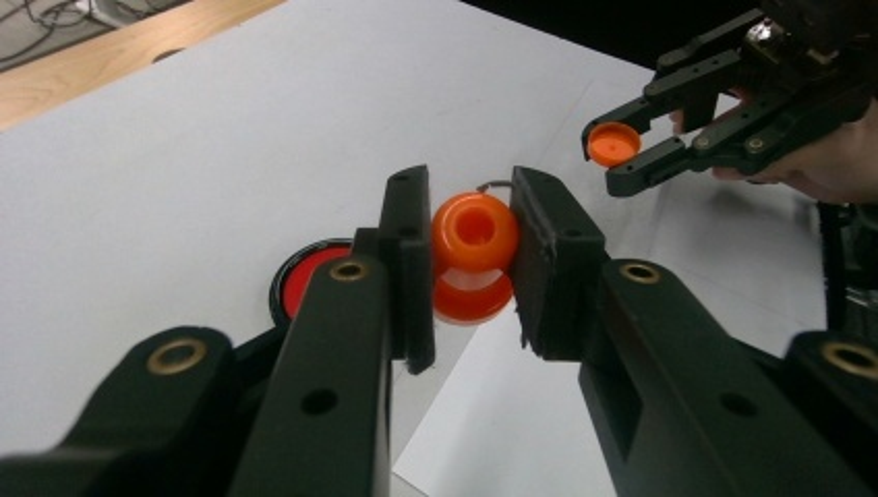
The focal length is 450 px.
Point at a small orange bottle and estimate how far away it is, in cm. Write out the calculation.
Location: (473, 220)
Edge pixels: (474, 193), (474, 324)
Size in pixels = 324 - 193 = 131 px
True size ≈ 3.0 cm
Distance = focal length * true size / size in pixels = 450 * 3.0 / 131 = 10.3 cm
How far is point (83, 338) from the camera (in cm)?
20.5
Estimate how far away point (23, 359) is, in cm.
19.6
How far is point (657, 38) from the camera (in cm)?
51.6
